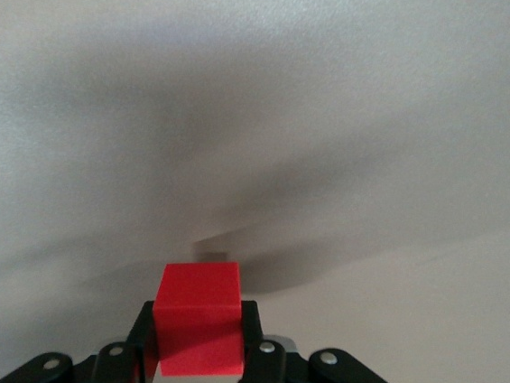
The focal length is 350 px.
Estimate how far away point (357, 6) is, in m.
0.137
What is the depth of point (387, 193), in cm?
16.8
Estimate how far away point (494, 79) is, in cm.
14.7
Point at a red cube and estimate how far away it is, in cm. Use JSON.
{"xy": [198, 303], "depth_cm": 14.1}
